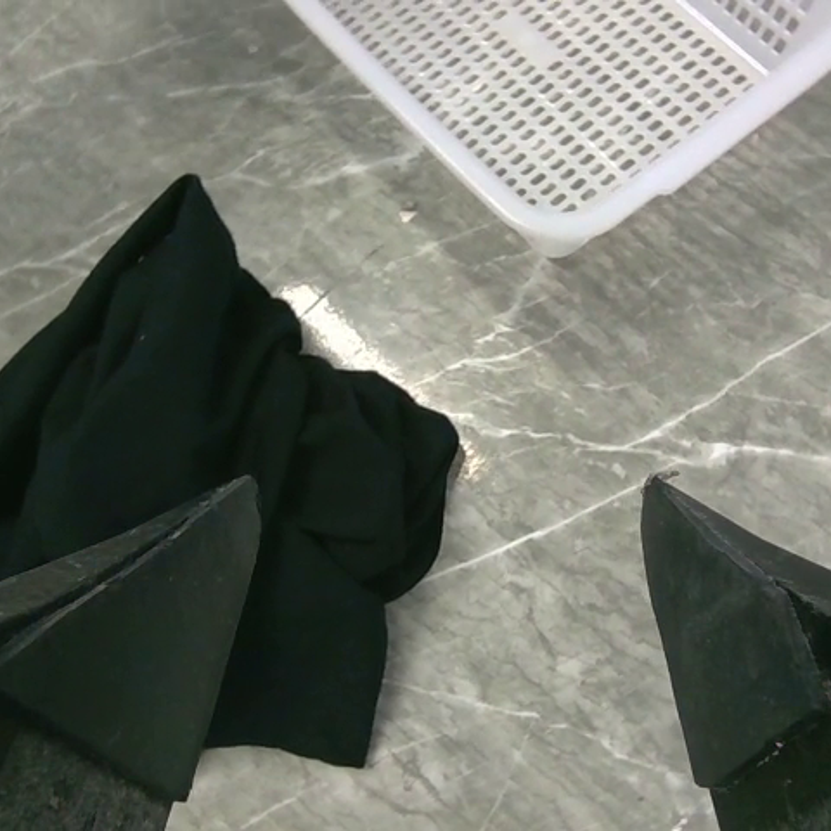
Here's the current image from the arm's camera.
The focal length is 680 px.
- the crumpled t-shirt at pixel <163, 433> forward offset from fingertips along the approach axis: 90 mm
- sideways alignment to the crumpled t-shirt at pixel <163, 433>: 122 mm to the left
